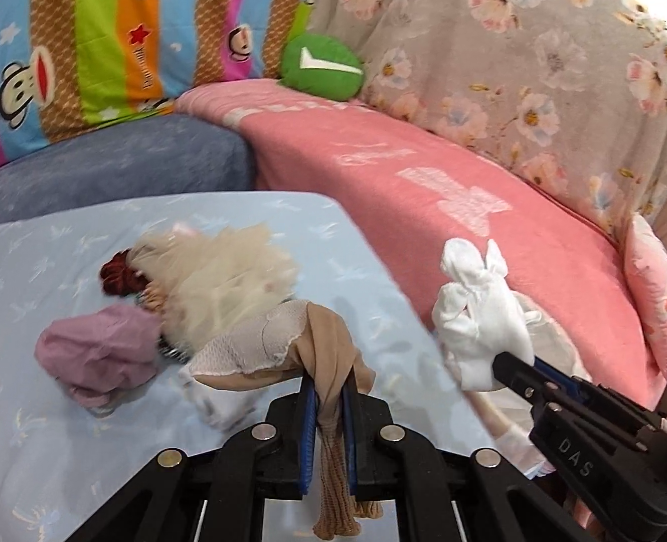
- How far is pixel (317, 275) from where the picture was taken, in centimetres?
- Maybe 37.2cm.
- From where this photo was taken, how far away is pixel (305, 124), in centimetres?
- The depth is 71.6cm.
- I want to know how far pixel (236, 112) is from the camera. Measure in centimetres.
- 74.0cm.
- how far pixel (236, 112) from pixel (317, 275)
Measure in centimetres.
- Approximately 62.6cm.
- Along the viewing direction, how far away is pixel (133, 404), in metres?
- I'd estimate 0.198m.
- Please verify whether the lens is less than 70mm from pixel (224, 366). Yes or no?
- No
